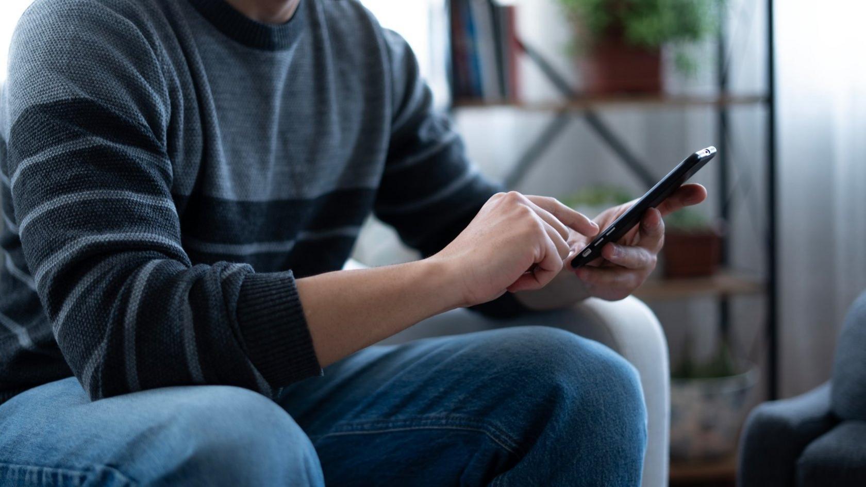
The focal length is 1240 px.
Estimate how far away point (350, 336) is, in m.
1.219
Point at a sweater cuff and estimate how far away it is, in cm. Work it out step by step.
Location: (276, 329)
Opposite edges: (258, 273), (293, 381)
Apparent size = √((293 - 258)² + (381 - 273)²) = 114 px
Physical size ≈ 11.0 cm
Distance from the camera = focal length × physical size / apparent size = 1240 × 11.0 / 114 = 119.6 cm
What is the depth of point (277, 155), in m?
1.445
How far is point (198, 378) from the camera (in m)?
1.186
